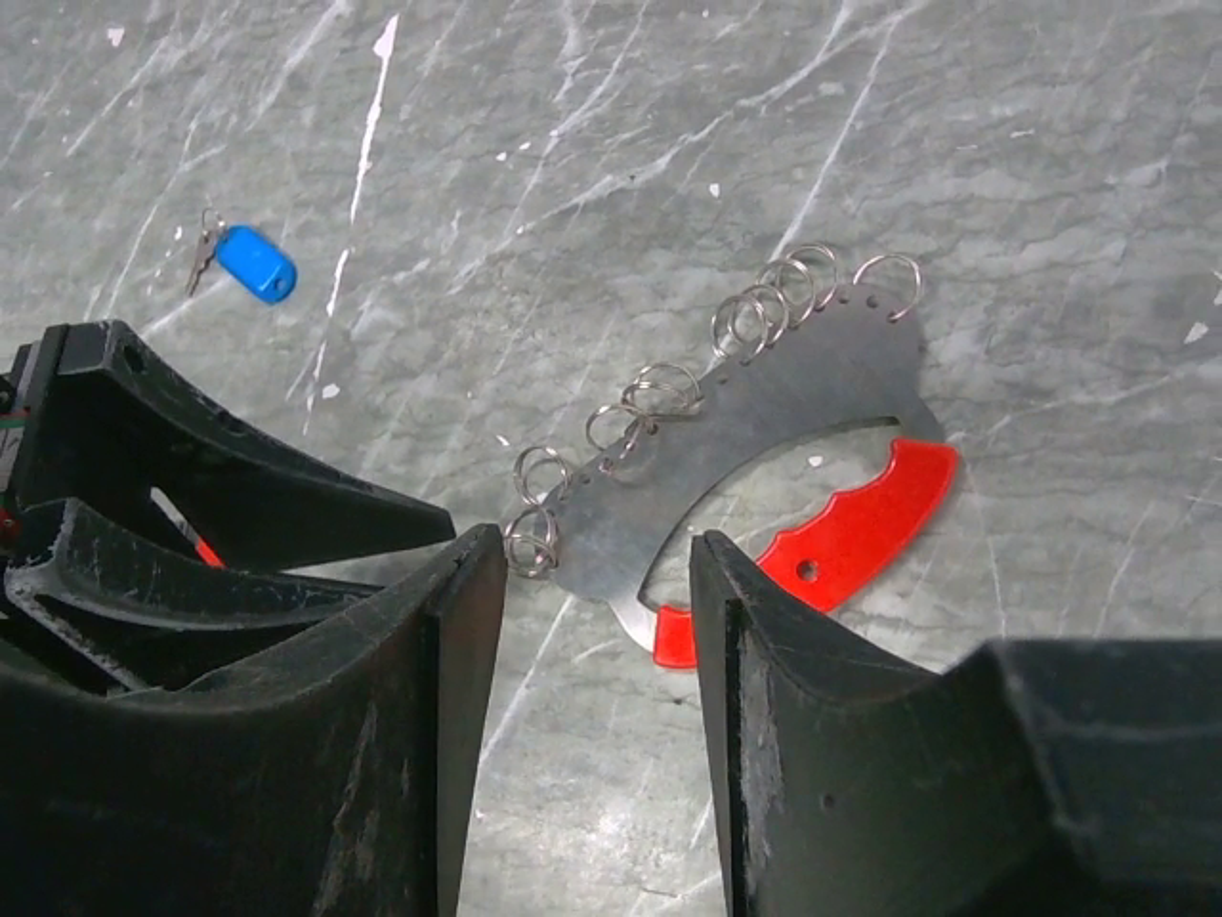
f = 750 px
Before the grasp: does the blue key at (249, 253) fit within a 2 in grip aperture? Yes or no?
Yes
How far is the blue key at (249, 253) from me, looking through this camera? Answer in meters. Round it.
0.34 m
